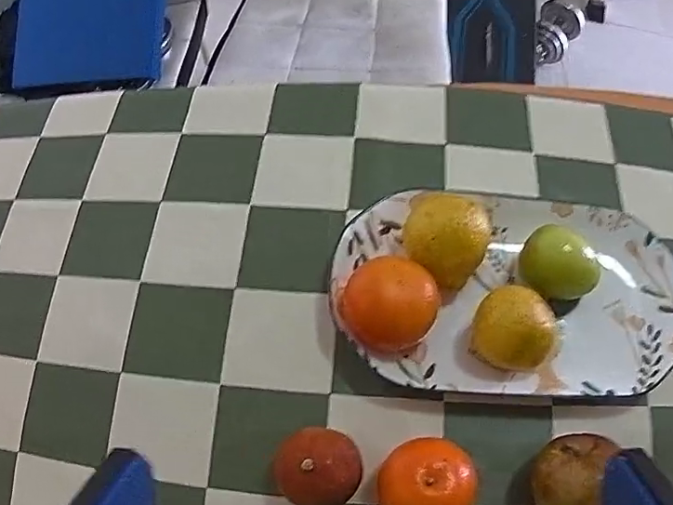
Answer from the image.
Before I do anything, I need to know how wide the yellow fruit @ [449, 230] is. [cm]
I'd put it at 6 centimeters.

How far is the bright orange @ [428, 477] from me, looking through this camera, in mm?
326 millimeters, roughly.

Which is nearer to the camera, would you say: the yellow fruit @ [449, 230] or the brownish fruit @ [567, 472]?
Pretty sure it's the brownish fruit.

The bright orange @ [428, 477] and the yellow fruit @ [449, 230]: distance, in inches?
My estimate is 6 inches.

